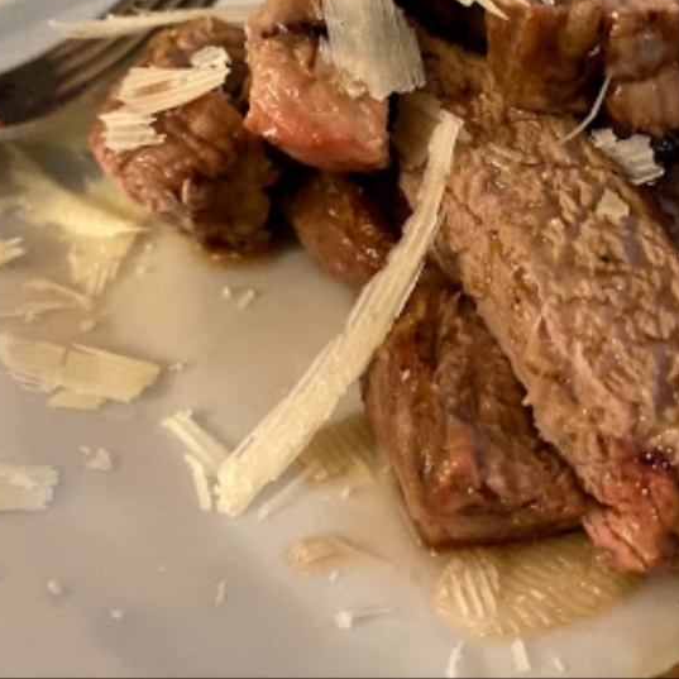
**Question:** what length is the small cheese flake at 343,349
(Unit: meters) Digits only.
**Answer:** 0.067

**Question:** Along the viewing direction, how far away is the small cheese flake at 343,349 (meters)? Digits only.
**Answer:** 0.303

